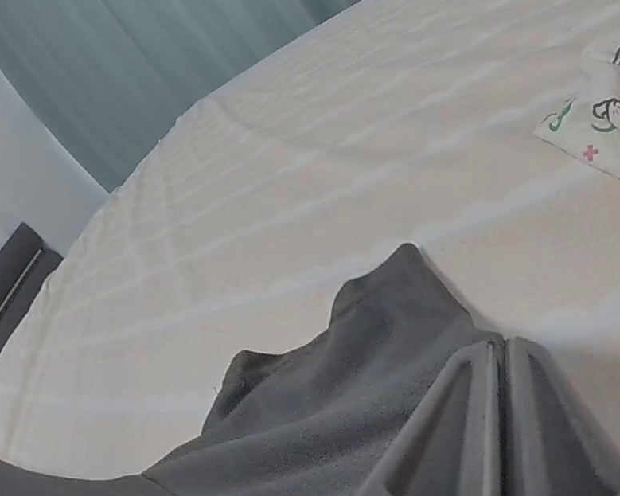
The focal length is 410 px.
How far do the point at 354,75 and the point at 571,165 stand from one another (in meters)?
0.367

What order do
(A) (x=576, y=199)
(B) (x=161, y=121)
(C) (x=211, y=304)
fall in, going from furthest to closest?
1. (B) (x=161, y=121)
2. (C) (x=211, y=304)
3. (A) (x=576, y=199)

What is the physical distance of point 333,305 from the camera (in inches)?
8.91

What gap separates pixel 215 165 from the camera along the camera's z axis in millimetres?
609

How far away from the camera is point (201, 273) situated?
1.287ft

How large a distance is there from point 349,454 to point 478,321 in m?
0.072

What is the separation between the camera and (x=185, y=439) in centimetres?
26.2

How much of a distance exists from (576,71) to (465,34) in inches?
7.25

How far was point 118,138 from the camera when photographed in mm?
2143

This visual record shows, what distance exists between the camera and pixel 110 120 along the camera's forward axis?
2.055 m

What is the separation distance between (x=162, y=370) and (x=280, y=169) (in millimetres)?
210

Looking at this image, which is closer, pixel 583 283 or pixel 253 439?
pixel 583 283

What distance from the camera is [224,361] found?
280 millimetres

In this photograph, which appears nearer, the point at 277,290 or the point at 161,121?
the point at 277,290

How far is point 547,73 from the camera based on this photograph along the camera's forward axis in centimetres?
22.5

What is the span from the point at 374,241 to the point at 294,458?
0.409ft

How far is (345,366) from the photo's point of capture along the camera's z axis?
0.621 ft

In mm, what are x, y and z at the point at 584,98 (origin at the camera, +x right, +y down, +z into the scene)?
(124, -67, 153)

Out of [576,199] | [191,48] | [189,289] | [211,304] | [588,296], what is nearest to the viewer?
[588,296]

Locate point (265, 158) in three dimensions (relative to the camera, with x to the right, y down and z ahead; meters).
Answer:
(-0.053, -0.098, 0.484)

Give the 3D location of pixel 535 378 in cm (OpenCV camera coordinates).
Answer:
(4.0, 2.7, 7.2)

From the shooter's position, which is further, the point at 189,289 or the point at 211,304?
the point at 189,289

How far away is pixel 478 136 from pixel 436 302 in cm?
12.1
